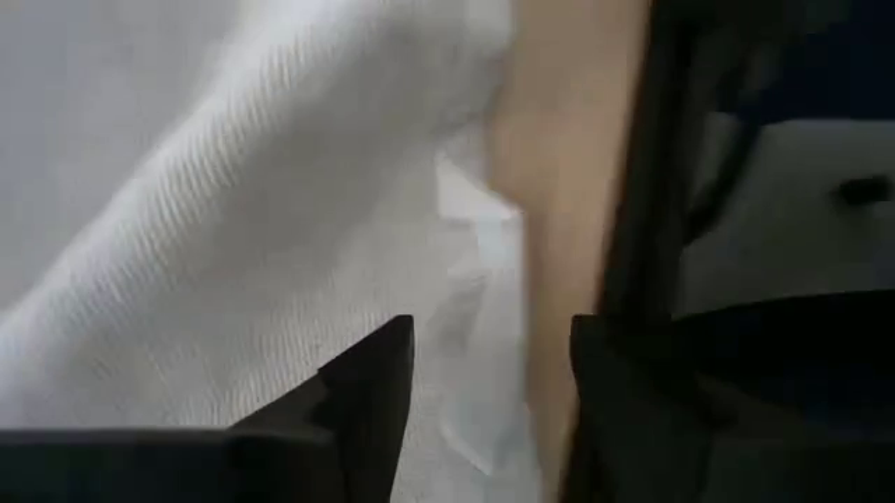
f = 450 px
- Which direction, left or right, aligns the end effector with the cloth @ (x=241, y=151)?
- left
